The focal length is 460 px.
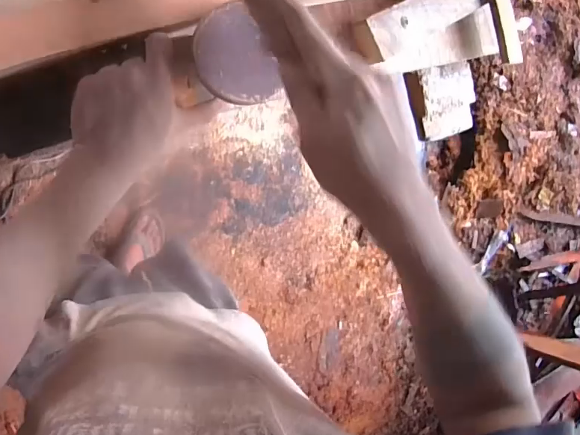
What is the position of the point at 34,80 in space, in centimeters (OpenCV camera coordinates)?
(-21.1, -11.3, 32.9)

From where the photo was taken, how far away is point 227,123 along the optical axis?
136.0 centimetres

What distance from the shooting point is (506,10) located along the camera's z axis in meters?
0.638

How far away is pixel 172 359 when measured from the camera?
0.338 m

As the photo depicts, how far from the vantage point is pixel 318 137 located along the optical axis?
0.303 metres

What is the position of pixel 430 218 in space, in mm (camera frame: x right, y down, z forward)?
(98, 3, 310)

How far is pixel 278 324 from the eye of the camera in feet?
4.940

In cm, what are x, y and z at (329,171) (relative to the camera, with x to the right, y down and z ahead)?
(2.6, -3.0, 30.6)

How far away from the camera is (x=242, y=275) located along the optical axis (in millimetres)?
1445

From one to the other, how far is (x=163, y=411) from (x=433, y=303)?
0.659 ft

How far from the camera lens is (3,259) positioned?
271 millimetres

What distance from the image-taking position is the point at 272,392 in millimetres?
333

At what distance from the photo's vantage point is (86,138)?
0.336 metres
